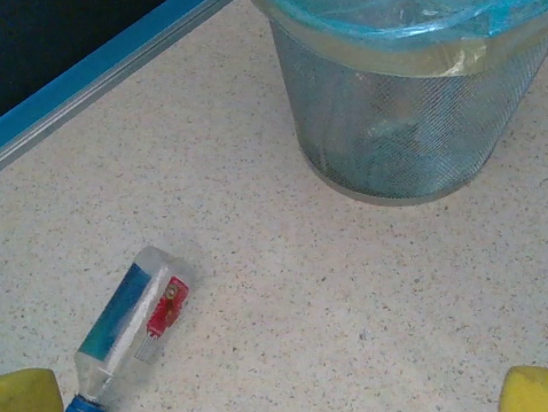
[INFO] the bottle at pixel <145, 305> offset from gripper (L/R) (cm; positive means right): -11.1
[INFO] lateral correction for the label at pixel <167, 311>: left
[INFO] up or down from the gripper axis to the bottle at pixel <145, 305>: down
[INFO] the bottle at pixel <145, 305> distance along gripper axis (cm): 24.3
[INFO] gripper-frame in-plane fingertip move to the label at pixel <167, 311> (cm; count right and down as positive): [-9.4, 17.1]
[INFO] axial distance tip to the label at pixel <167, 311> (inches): 9.9
